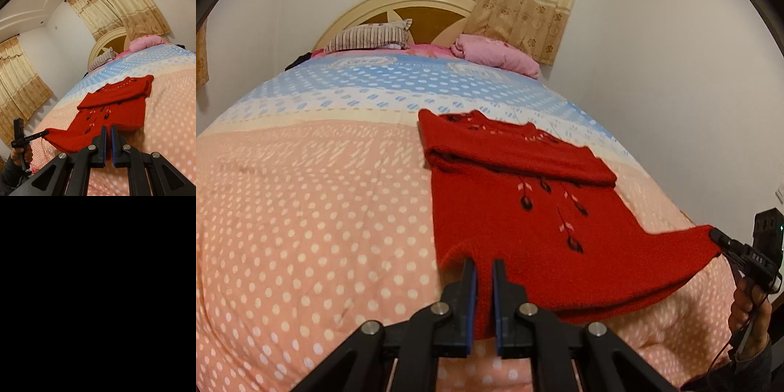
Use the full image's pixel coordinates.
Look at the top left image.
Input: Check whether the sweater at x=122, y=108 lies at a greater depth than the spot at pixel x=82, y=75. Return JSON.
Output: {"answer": false}
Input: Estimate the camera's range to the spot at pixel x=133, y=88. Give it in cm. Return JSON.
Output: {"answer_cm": 38.0}
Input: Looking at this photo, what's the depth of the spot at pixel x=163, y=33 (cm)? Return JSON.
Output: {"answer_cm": 111.3}
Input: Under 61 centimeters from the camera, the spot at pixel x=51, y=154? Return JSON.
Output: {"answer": true}
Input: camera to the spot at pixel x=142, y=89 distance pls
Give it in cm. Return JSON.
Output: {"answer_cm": 32.1}
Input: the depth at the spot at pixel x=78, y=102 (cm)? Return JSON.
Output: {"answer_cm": 71.3}
